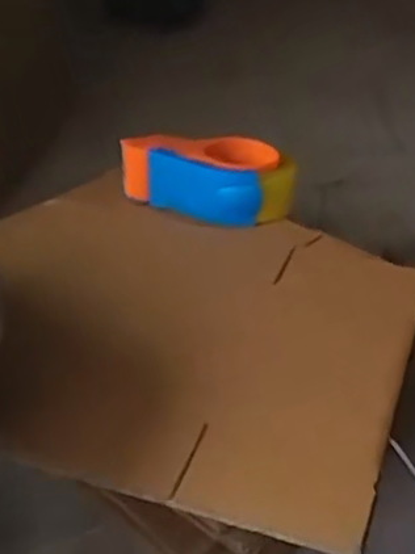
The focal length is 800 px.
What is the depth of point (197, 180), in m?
0.766
